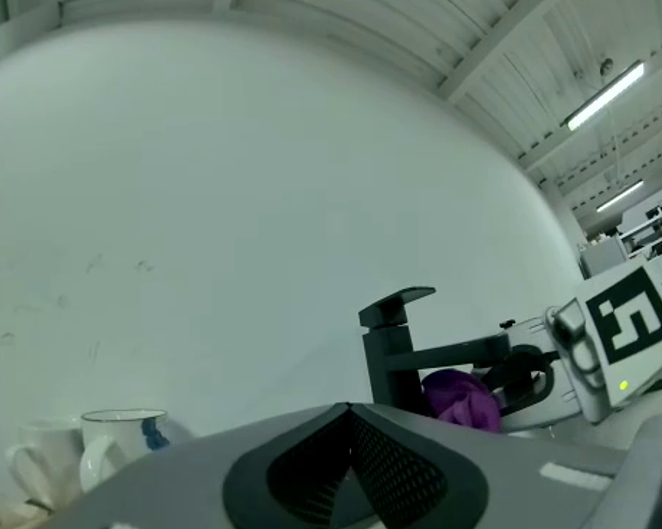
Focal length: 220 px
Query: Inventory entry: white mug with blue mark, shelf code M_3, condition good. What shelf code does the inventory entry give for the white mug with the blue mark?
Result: M_3
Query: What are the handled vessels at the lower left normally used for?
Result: Drinking hot beverages
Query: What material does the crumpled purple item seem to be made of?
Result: Fabric
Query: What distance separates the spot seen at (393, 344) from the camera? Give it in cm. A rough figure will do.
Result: Estimated at 21 cm.
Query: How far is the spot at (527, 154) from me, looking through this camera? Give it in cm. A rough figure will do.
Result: 291 cm from the camera.
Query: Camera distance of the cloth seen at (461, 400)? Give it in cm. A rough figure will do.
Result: Somewhere near 14 cm.
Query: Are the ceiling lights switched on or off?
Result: On
